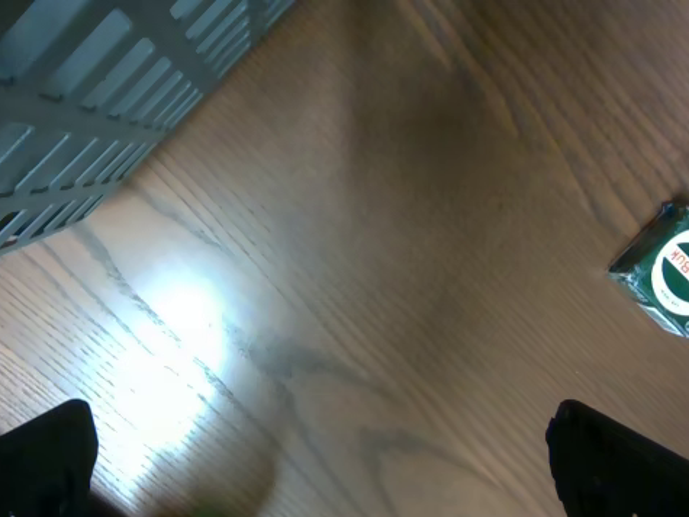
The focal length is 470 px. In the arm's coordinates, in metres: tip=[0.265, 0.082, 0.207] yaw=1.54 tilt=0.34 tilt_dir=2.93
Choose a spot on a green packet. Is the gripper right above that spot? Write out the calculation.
Green packet: pixel (681, 269)
Going straight down, the gripper lands at: (295, 274)
Gap right in the picture: about 0.249 m
Gap up in the picture: about 0.008 m
Picture right, in the arm's axes = (cos(yaw), sin(yaw)) = (cos(1.54), sin(1.54)) = (0.031, 1.000)
Picture up, in the arm's axes = (-sin(yaw), cos(yaw)) = (-1.000, 0.031)
Move = gap right * picture right + gap up * picture up = 0.249 * (0.031, 1.000) + 0.008 * (-1.000, 0.031) = (0.000, 0.249) m
Target = tip + move = (0.265, 0.082) + (0.000, 0.249) = (0.265, 0.331) m
Length of the move = sqrt(0.000^2 + 0.249^2) = 0.249 m
Lined up (within 0.02 m)? 0.249 >= 0.02, so no
